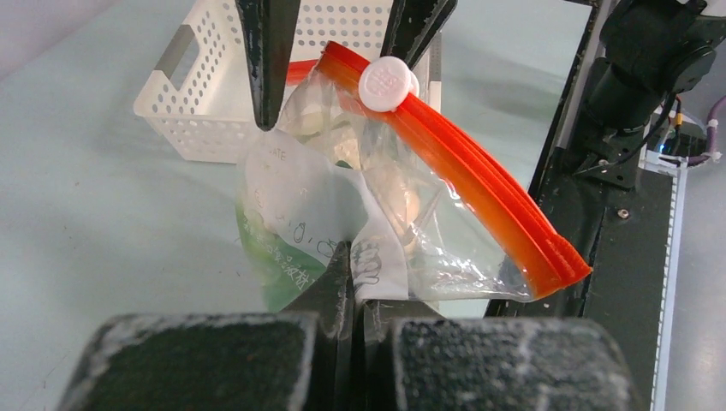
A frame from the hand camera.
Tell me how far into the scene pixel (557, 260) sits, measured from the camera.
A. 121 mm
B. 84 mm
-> B
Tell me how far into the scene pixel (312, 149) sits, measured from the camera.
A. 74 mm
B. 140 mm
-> B
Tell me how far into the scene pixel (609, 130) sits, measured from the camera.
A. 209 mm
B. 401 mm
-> B
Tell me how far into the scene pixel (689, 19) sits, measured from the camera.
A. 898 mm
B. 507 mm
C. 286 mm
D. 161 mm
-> C
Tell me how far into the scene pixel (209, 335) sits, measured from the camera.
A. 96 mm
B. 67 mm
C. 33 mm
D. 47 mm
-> C
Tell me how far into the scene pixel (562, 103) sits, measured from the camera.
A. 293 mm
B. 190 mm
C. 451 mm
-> C
